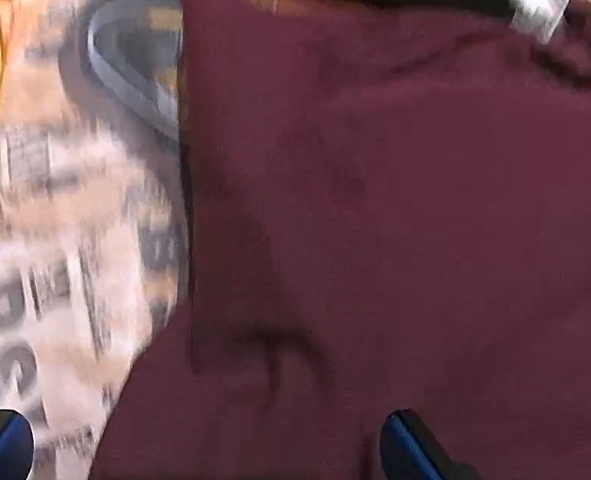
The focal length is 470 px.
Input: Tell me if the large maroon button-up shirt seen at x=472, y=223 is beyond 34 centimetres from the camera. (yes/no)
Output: No
